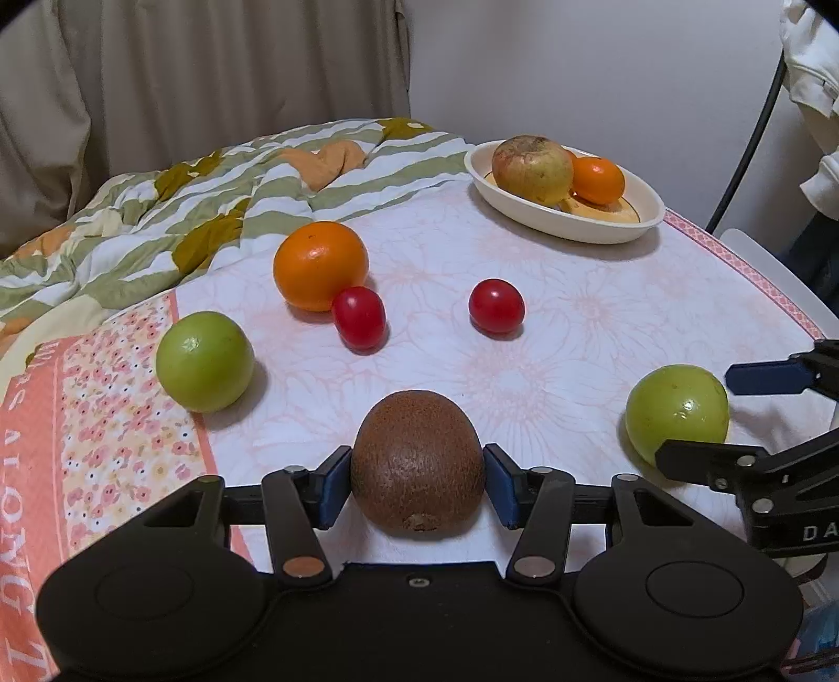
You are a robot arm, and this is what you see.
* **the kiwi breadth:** 0.048 m
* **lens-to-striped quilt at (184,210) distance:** 0.706 m
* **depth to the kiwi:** 0.128 m
